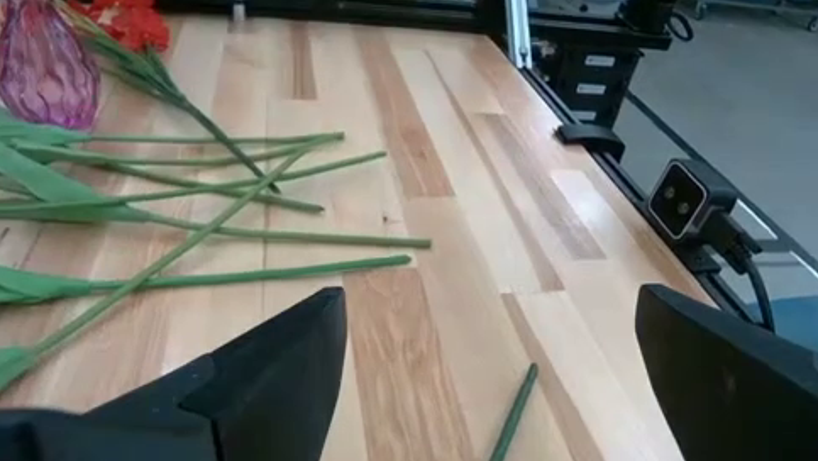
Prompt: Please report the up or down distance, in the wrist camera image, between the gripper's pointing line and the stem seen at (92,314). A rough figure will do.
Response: Should be 8 cm down.

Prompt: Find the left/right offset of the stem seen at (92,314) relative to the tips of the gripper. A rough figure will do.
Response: Roughly 18 cm left for the stem seen at (92,314).

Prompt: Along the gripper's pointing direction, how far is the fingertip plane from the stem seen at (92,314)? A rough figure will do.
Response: 14 cm along the approach axis.

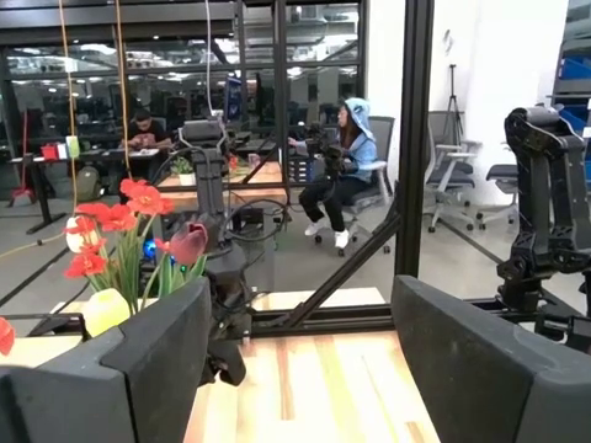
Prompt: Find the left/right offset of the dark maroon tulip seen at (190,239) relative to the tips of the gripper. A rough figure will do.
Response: Roughly 9 cm left for the dark maroon tulip seen at (190,239).

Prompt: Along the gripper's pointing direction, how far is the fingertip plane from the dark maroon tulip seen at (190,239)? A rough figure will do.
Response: 28 cm along the approach axis.

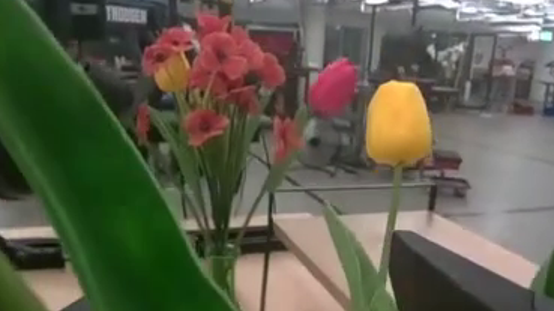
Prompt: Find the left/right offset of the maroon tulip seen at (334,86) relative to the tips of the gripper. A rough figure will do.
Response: Roughly 6 cm right for the maroon tulip seen at (334,86).

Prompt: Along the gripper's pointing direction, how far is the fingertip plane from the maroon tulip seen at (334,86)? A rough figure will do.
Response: 30 cm along the approach axis.

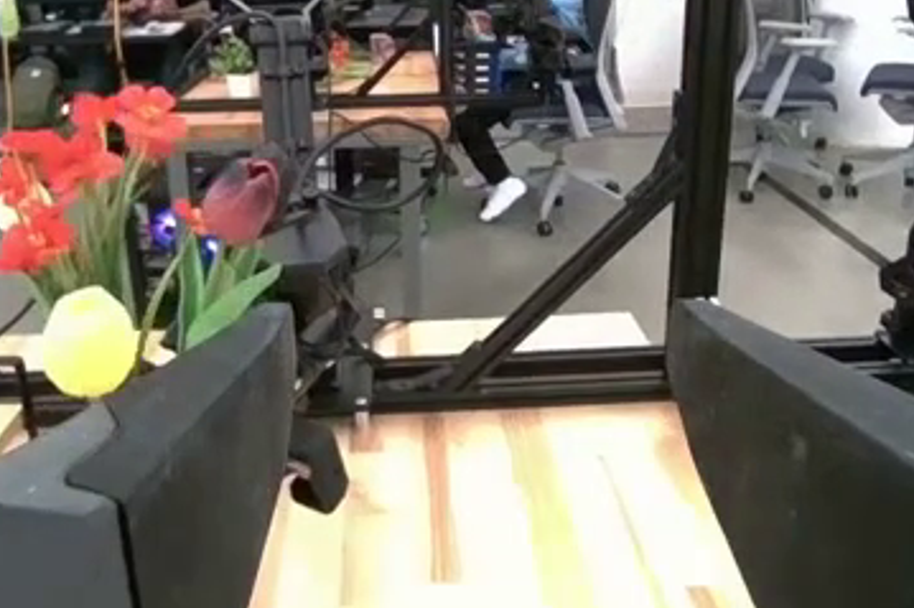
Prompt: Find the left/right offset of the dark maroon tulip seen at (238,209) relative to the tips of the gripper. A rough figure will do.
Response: Roughly 10 cm left for the dark maroon tulip seen at (238,209).

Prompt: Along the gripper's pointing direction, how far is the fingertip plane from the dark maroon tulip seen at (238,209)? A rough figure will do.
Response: 29 cm along the approach axis.

